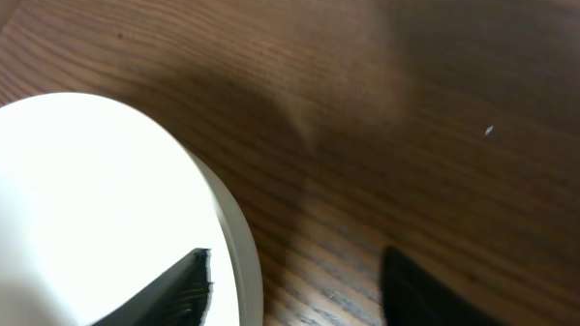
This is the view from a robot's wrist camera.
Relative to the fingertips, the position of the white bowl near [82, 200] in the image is higher.
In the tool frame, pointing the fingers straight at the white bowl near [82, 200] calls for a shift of 11.2 cm to the left and 2.7 cm down.
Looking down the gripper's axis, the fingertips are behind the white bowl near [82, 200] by 7.1 cm.
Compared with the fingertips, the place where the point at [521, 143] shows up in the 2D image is higher.
